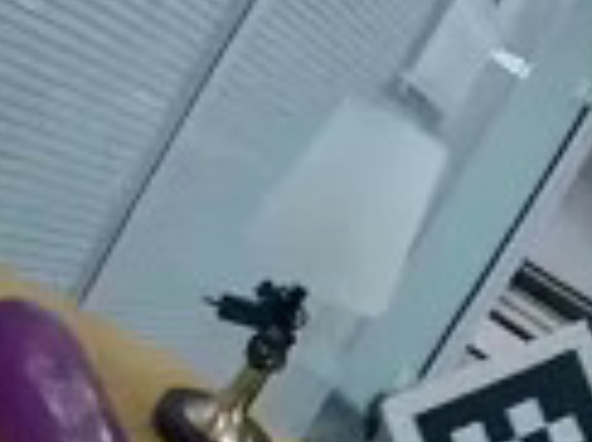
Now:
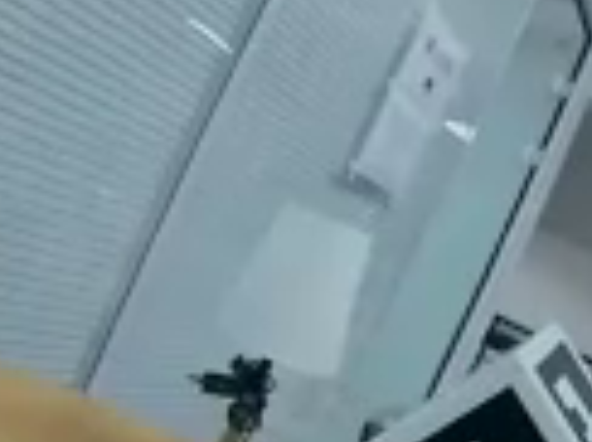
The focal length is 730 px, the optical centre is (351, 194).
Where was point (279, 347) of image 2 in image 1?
[311, 275]
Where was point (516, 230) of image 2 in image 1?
[559, 173]
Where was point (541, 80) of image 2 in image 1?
out of view
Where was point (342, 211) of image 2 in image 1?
[386, 129]
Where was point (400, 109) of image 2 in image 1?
[462, 21]
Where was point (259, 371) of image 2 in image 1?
[289, 301]
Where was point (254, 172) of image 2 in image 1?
[298, 69]
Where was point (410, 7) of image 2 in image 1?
out of view
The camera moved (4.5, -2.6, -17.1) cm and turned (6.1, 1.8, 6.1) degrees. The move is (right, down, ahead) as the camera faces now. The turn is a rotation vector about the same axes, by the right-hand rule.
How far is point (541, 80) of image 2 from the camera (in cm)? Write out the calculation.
In image 1: out of view, so can't triangulate
Estimated depth ≈ 278.9 cm
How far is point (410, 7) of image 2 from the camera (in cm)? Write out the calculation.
In image 1: out of view, so can't triangulate
Estimated depth ≈ 171.8 cm
